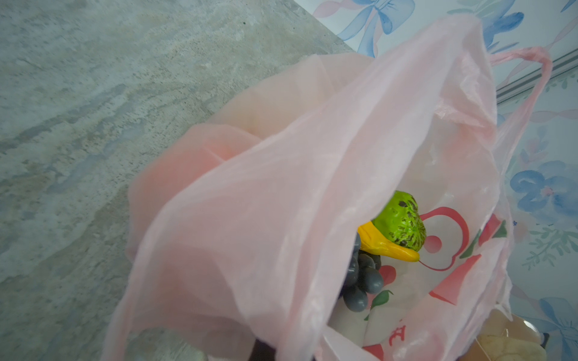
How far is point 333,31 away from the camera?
0.420m

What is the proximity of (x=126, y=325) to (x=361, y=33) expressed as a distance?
55.3 cm

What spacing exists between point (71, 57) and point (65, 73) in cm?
1.3

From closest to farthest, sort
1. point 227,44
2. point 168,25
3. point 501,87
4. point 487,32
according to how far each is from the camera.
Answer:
point 168,25 < point 227,44 < point 487,32 < point 501,87

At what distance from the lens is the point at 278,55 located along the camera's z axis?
26.7 cm

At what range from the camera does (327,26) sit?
0.410m

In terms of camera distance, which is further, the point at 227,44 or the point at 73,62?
the point at 227,44

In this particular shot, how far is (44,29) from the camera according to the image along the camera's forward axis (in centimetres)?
13.3

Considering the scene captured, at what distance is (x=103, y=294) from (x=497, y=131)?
0.909 feet

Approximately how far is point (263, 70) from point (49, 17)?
171 mm

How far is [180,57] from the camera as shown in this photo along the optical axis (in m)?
0.183

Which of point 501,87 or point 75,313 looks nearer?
point 75,313

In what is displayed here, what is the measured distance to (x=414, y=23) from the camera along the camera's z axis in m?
0.422

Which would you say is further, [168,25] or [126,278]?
[168,25]

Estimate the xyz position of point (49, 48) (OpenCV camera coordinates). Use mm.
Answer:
(-152, -83, 131)

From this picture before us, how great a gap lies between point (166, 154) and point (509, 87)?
2.920 feet

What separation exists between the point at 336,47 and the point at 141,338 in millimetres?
452

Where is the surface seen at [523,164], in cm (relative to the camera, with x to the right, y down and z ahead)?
(66.5, -5.4, 55.9)

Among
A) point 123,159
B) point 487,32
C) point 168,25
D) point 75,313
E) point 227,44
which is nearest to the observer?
point 75,313

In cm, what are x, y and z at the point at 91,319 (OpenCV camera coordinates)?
(-10.2, 6.6, 10.6)

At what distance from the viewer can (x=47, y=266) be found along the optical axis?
0.338ft

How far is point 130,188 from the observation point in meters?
0.132

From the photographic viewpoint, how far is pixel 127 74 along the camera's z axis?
15.3 cm
